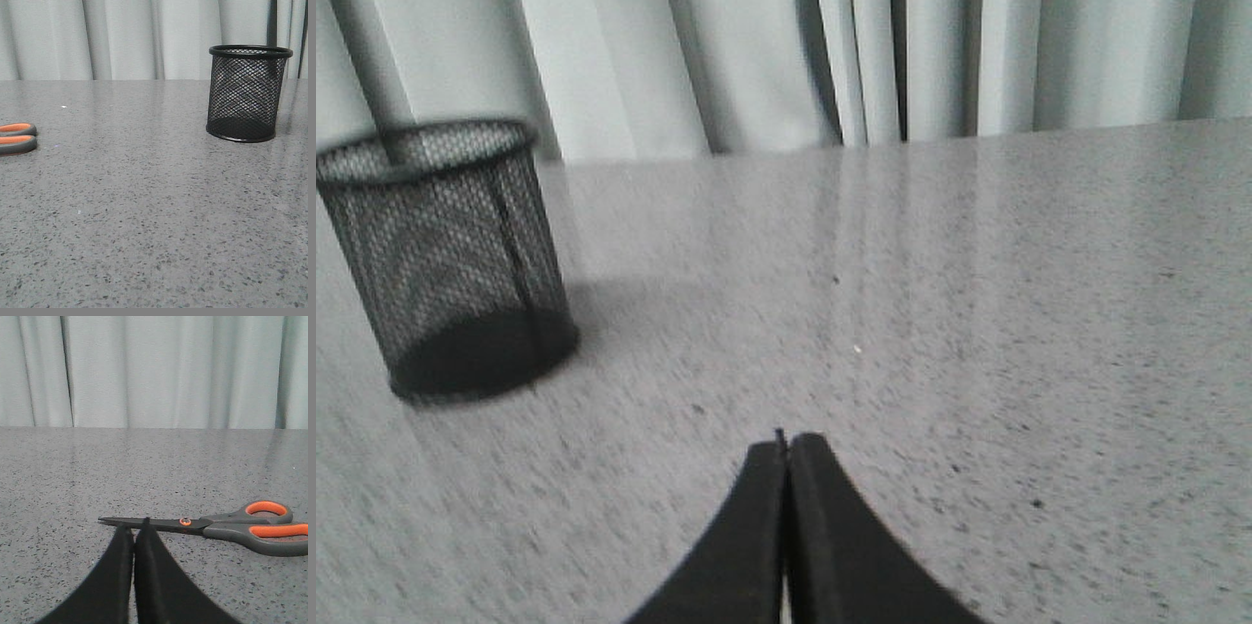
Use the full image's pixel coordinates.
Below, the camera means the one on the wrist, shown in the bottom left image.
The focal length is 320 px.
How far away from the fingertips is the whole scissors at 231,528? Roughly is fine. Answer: 187 millimeters away.
